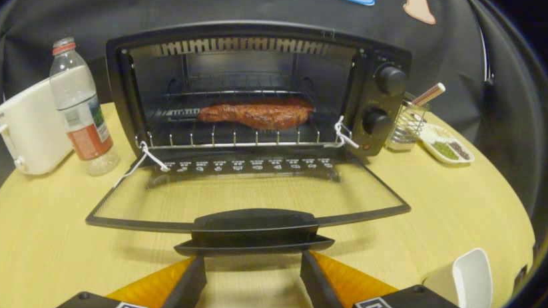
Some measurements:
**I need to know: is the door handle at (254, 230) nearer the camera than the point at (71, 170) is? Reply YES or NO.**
YES

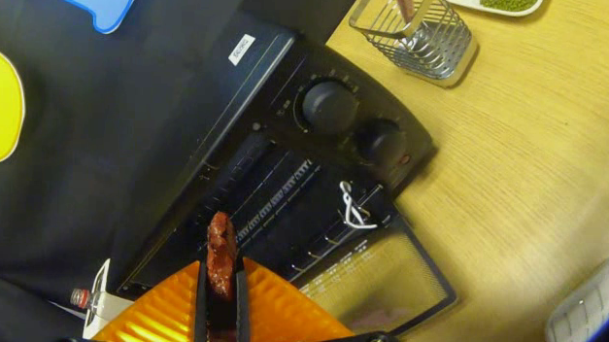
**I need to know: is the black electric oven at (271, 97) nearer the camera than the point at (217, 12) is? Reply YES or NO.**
YES

